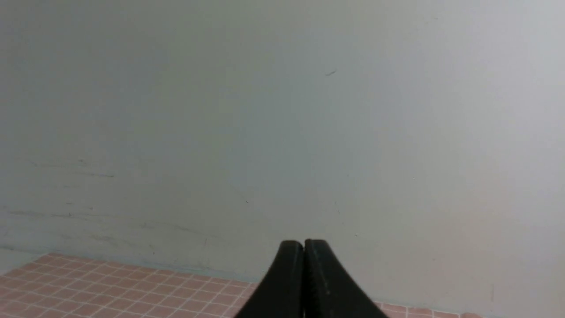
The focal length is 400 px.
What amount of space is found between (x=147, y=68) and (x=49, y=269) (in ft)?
1.775

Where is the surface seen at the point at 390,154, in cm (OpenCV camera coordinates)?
(18.5, -2.2, 74.6)

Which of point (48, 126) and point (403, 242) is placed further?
point (48, 126)

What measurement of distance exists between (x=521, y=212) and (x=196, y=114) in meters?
0.642

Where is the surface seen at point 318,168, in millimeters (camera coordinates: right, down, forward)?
(55, 5, 787)

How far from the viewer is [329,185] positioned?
788 millimetres

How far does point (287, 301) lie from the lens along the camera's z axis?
0.082 m

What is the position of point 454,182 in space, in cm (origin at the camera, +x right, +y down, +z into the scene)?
(29.5, 2.9, 72.7)

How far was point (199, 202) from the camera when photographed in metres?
0.875

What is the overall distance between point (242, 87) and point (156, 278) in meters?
0.480

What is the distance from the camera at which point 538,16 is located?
0.644m

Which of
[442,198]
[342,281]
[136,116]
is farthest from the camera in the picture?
[136,116]

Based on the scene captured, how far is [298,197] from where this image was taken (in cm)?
81.2

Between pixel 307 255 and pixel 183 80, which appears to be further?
pixel 183 80

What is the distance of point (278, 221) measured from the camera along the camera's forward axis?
83.5cm

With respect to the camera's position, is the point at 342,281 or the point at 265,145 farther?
the point at 265,145

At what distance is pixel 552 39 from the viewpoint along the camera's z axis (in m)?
0.646

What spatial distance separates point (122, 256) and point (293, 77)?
59.5cm

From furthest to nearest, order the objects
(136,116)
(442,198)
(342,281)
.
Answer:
1. (136,116)
2. (442,198)
3. (342,281)

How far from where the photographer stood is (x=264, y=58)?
769 millimetres

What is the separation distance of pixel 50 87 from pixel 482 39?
35.11 inches

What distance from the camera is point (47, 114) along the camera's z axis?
92.0cm

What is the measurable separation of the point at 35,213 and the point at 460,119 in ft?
3.249
